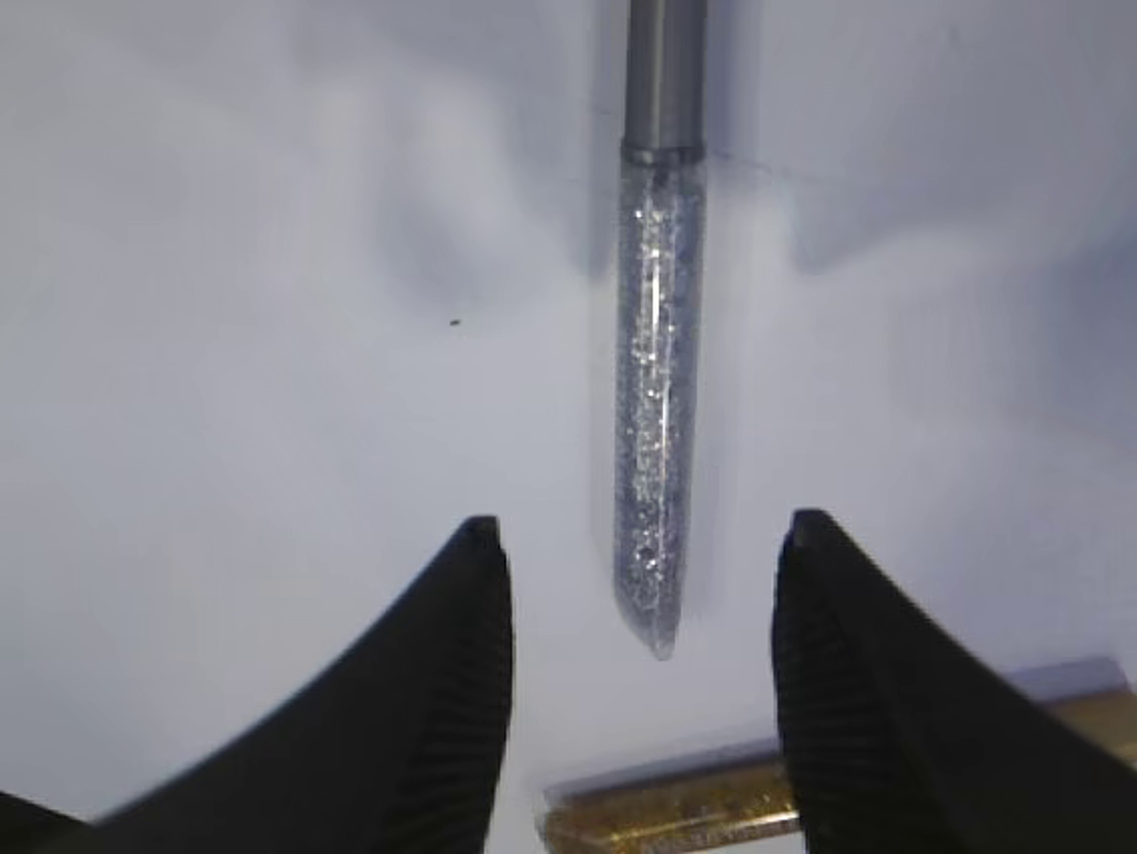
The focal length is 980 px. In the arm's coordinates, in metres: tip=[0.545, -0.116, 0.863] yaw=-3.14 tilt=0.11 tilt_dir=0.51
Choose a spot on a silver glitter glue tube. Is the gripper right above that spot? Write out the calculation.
Silver glitter glue tube: at (655, 354)
Where the gripper would land: (661, 335)
Offset right in the image ≈ -0.001 m
Offset up in the image ≈ -0.004 m
Image right, in the arm's axes = (cos(yaw), sin(yaw)) = (cos(-3.14), sin(-3.14)) = (-1.000, -0.002)
Image up, in the arm's axes = (-sin(yaw), cos(yaw)) = (0.002, -1.000)
Move = offset right · image right + offset up · image up = -0.001 · (-1.000, -0.002) + (-0.004) · (0.002, -1.000) = (0.001, 0.004) m
Goal = tip + move = (0.545, -0.116) + (0.001, 0.004) = (0.546, -0.112) m
Length of the move = √(0.001² + 0.004²) = 0.004 m
Lined up (within 0.02 m)? 0.004 < 0.02, so yes
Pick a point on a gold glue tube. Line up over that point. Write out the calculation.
Gold glue tube: at (720, 806)
Where the gripper would land: (661, 335)
Offset right in the image ≈ 0.015 m
Offset up in the image ≈ -0.108 m
Image right, in the arm's axes = (cos(yaw), sin(yaw)) = (cos(-3.14), sin(-3.14)) = (-1.000, -0.002)
Image up, in the arm's axes = (-sin(yaw), cos(yaw)) = (0.002, -1.000)
Move = offset right · image right + offset up · image up = 0.015 · (-1.000, -0.002) + (-0.108) · (0.002, -1.000) = (-0.015, 0.108) m
Goal = tip + move = (0.545, -0.116) + (-0.015, 0.108) = (0.530, -0.008) m
Length of the move = √((-0.015)² + 0.108²) = 0.109 m
Lined up to begin with (within 0.02 m)? 0.109 ≥ 0.02, so no
